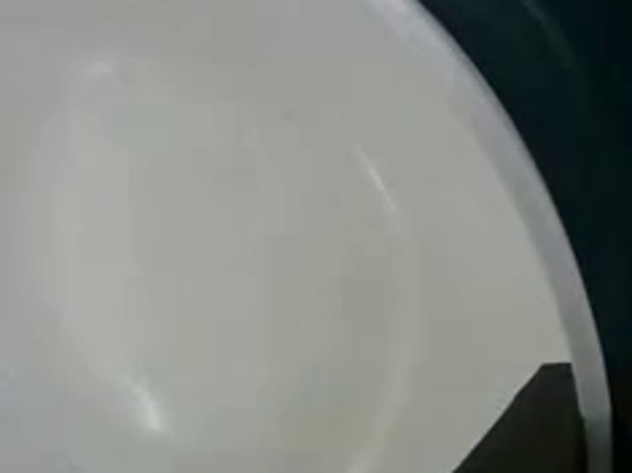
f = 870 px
Input: Let me know the depth of the point at 380,154. Use m. Format: JSON
Output: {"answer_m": 0.125}
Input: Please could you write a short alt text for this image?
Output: Close-up of a shiny white bowl's interior and curved rim against a dark backdrop.
Input: Determine whether the point at 402,157 or the point at 593,146 is closer to the camera. Format: JSON
Output: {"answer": "point at 402,157"}
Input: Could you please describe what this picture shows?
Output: The picture is a blurry close-up looking into a glossy, pale round dish against a very dark background, with a dark angular shape at the lower right.
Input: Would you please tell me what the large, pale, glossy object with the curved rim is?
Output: A white bowl or dish
Input: How far away from the viewer does the white bowl seen at 57,221 sit, in m? Format: JSON
Output: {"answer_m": 0.151}
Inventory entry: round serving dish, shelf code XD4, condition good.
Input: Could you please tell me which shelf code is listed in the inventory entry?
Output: The listed shelf code is XD4.
